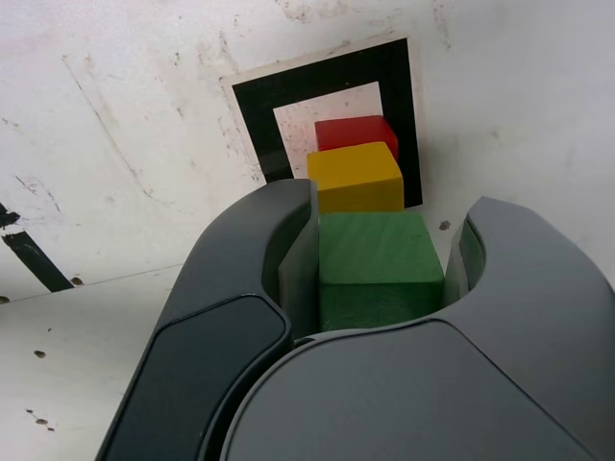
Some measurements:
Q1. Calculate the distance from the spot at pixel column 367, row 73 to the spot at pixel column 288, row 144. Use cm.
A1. About 6.1 cm apart.

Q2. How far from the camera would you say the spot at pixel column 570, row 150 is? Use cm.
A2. About 23.9 cm.

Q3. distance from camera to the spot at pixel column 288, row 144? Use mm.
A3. Roughly 230 mm from the viewpoint.

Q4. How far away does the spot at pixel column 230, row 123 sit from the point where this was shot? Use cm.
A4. Roughly 22.1 cm.

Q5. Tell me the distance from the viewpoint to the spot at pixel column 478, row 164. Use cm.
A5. That's 24.3 cm.

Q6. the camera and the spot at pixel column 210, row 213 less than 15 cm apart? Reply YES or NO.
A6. NO

